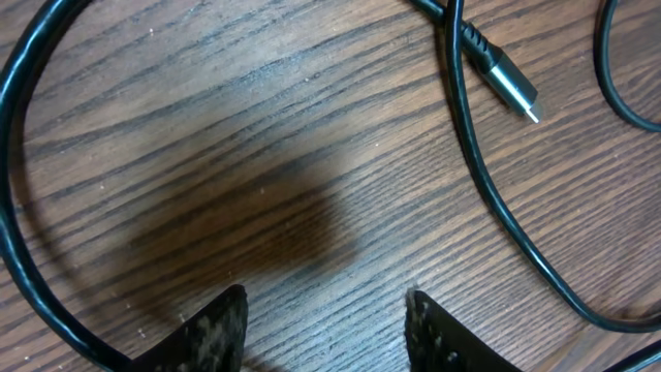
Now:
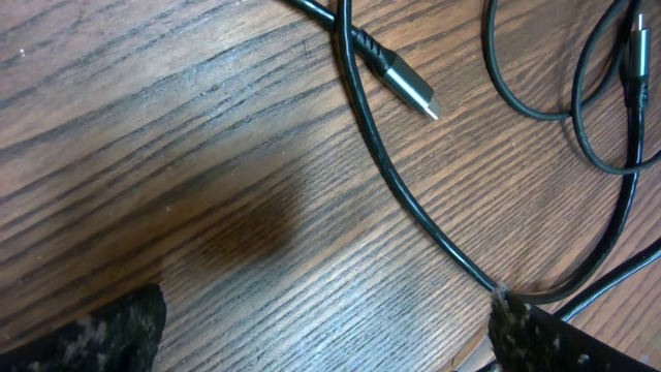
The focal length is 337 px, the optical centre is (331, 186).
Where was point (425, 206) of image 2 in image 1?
[513, 212]
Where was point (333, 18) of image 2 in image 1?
[442, 10]
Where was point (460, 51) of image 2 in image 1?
[567, 51]
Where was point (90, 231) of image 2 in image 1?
[191, 206]
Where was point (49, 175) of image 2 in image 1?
[161, 148]
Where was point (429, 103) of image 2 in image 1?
[531, 105]
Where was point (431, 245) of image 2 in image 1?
[514, 254]
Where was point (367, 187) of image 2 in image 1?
[455, 187]
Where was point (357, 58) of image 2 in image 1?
[462, 53]
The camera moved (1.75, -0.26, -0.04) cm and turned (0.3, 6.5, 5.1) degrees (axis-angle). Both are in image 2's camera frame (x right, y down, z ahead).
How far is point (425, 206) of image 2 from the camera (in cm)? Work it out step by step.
Match in image 1: (513, 212)
Lens distortion: small
With the camera's turn undone = (513, 212) rotated by (-0.3, -6.5, -5.1) degrees = (468, 199)
Disparity in x = 468 - 425 = 43 px
Pixels from centre = 468 - 331 = 137 px
Depth = (focal length · move right - pixels from centre · move ahead) / disparity = (337 · 1.75 - 137 · (-0.04)) / 43 = (589.75 - (-5.48)) / 43 = 595.23 / 43 = 13.8 cm
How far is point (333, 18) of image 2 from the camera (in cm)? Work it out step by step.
Match in image 1: (442, 10)
Lens distortion: small
With the camera's turn undone = (442, 10) rotated by (-0.3, -6.5, -5.1) degrees = (385, 10)
Disparity in x = 385 - 333 = 52 px
Pixels from centre = 385 - 331 = 54 px
Depth = (focal length · move right - pixels from centre · move ahead) / disparity = (337 · 1.75 - 54 · (-0.04)) / 52 = (589.75 - (-2.16)) / 52 = 591.91 / 52 = 11.4 cm
